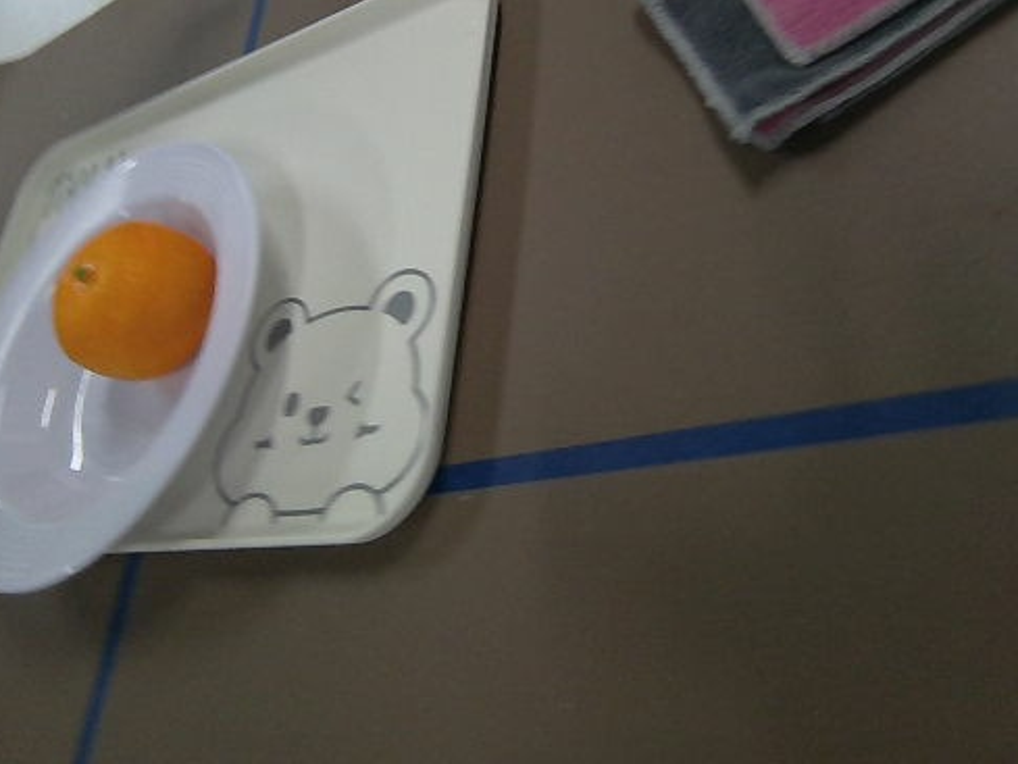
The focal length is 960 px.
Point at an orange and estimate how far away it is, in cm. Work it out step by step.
Position in the image: (132, 300)
Edge pixels: (113, 377), (151, 224)
Size in the image = √((151 - 113)² + (377 - 224)²) = 158 px
Real size ≈ 7.1 cm
Distance = focal length × real size / size in the image = 960 × 7.1 / 158 = 43.1 cm
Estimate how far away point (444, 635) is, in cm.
31.5
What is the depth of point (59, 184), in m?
0.61
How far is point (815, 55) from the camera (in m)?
0.30
